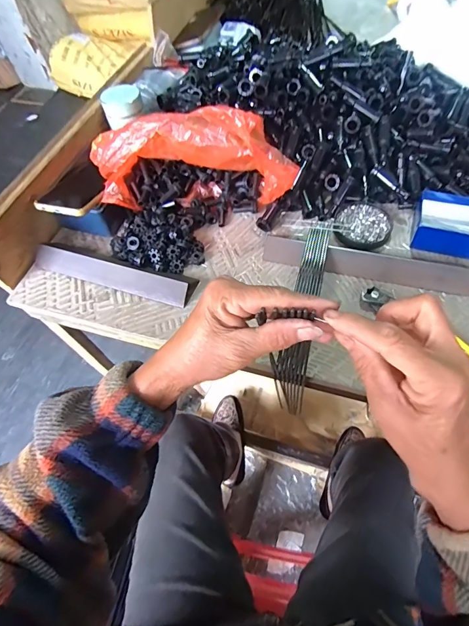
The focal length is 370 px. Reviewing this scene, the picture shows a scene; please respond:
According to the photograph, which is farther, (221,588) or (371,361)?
(221,588)

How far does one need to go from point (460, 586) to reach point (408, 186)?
502 mm

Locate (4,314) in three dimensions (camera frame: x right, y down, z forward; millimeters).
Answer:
(-930, 3, 1592)

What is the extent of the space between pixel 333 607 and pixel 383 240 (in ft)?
1.62

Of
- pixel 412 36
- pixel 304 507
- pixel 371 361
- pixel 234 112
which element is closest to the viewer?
pixel 371 361

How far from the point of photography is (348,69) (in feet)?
1.95

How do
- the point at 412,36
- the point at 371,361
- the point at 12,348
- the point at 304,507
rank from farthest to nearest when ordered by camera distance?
the point at 12,348
the point at 304,507
the point at 412,36
the point at 371,361

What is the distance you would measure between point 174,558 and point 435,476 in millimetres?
432

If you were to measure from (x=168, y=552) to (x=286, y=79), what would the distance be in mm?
732

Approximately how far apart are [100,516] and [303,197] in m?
0.48

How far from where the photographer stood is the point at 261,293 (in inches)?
9.68

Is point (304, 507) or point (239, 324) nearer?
point (239, 324)

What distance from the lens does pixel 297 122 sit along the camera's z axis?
23.90 inches

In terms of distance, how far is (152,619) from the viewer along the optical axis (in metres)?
0.51

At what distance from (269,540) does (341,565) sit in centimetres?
59.8

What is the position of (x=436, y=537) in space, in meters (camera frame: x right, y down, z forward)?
(0.136, 0.151, 0.251)

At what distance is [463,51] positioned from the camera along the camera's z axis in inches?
26.85

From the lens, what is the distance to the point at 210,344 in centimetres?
25.4

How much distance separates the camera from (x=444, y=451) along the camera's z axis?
215mm

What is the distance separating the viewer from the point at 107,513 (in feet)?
1.02

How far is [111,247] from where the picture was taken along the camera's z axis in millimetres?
574

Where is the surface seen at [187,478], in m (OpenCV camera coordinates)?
(-0.069, 0.250, 0.588)

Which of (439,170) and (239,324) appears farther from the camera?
(439,170)
